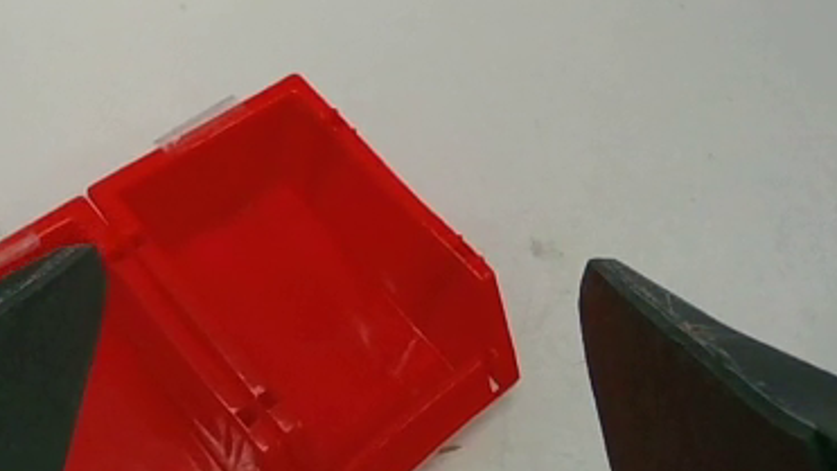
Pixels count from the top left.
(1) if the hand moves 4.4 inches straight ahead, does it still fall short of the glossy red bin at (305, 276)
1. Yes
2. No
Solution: 1
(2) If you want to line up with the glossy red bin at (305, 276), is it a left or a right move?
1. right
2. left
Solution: 2
